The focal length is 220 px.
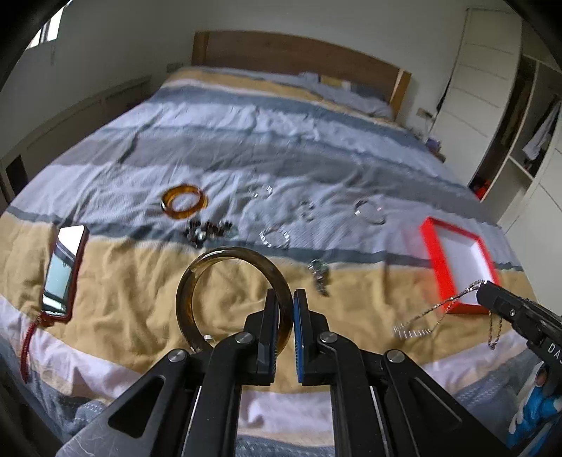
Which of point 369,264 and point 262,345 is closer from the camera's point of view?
point 262,345

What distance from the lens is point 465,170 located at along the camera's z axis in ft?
4.16

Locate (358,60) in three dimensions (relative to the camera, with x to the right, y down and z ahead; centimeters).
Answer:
(58.4, -144.9, 123.1)

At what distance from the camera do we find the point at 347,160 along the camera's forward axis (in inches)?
22.01

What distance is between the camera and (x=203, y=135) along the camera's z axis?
510 mm

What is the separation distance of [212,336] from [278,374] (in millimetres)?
78

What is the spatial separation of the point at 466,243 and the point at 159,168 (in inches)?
28.75

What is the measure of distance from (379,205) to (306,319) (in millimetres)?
411

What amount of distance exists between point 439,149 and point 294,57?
1.53 m

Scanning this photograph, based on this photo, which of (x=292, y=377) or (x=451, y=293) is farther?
(x=451, y=293)

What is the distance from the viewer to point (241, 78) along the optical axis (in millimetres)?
1094

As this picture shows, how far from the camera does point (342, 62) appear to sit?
125.5cm

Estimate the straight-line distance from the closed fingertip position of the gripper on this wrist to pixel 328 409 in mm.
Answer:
142

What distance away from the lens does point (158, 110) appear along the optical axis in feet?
2.14

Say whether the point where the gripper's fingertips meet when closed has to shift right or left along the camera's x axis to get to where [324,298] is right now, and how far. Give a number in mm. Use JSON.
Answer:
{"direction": "right", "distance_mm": 47}

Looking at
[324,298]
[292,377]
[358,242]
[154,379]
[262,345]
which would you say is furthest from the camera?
[358,242]

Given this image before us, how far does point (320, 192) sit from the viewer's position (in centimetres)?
41.3

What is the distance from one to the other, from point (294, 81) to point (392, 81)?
920mm

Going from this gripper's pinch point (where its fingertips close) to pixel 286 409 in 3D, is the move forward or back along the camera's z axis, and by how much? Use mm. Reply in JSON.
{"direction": "forward", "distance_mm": 28}

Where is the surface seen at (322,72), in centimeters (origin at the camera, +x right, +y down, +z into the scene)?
(28.9, -132.6, 133.1)

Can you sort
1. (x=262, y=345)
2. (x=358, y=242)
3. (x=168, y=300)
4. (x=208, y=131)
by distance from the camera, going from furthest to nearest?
(x=208, y=131) → (x=358, y=242) → (x=168, y=300) → (x=262, y=345)

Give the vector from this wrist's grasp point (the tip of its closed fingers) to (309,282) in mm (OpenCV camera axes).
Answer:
(31, 19, 140)

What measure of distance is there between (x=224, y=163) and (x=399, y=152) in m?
0.72

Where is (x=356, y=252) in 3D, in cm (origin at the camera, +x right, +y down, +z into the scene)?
(10.9, 1.9, 32.2)

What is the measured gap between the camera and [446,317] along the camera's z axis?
265mm

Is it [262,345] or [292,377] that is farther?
[292,377]

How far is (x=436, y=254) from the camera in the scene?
0.33m
